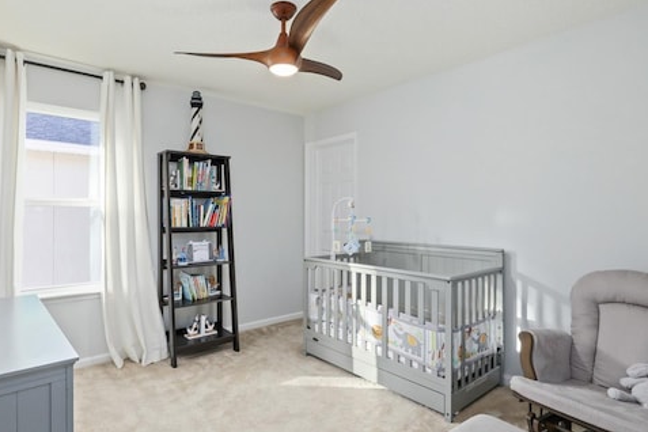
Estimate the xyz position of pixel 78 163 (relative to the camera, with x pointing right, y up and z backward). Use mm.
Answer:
(-2077, 439, -3192)

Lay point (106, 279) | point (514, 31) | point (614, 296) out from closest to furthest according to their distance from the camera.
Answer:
point (614, 296) < point (514, 31) < point (106, 279)

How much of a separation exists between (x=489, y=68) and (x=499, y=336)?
6.57 feet

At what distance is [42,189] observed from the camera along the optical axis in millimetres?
3007

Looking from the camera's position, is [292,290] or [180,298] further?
[292,290]

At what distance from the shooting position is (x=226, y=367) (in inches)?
121

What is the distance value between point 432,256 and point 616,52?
72.0 inches

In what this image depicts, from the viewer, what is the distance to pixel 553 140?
2.67 metres

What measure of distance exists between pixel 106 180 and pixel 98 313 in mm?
1115

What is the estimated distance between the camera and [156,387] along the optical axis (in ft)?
8.91

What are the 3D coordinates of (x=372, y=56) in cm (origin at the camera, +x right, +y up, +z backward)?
(37, 121, -298)

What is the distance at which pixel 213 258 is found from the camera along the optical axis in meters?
3.60

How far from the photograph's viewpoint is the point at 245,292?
13.5ft

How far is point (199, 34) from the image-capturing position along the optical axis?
101 inches

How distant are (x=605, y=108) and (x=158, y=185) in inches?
134

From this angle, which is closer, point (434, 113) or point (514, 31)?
point (514, 31)

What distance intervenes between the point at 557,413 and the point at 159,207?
3.21 metres

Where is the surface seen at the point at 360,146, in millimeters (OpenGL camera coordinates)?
(373, 722, -4033)

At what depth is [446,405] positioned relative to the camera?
2.35m

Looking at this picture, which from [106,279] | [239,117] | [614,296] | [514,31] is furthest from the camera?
[239,117]

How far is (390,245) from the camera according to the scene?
145 inches

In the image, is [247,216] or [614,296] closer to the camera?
[614,296]

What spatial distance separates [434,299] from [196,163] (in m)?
2.36
